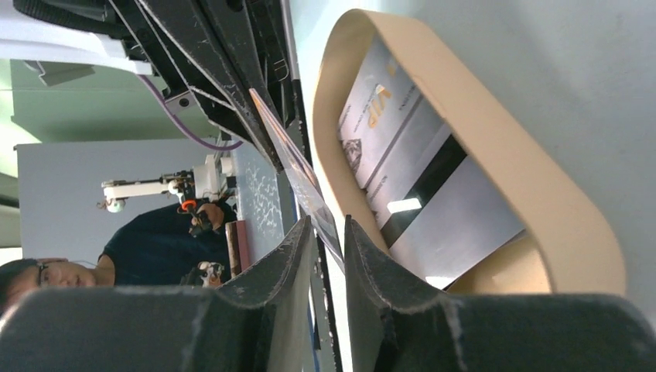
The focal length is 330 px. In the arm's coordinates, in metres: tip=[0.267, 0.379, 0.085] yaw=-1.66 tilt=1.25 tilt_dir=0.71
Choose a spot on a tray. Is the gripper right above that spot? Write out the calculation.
Tray: pixel (503, 155)
Going straight down, the gripper lands at: (412, 212)
Error right in the image: about 0.053 m
Error up in the image: about 0.034 m
Image right, in the arm's axes = (cos(yaw), sin(yaw)) = (cos(-1.66), sin(-1.66)) = (-0.089, -0.996)
Image up, in the arm's axes = (-sin(yaw), cos(yaw)) = (0.996, -0.089)
Move = error right * image right + error up * image up = 0.053 * (-0.089, -0.996) + 0.034 * (0.996, -0.089) = (0.029, -0.056) m
New position = tip + move = (0.267, 0.379) + (0.029, -0.056) = (0.296, 0.323) m
Length of the move = sqrt(0.029^2 + (-0.056)^2) = 0.063 m
Lined up (within 0.02 m)? 0.063 >= 0.02, so no
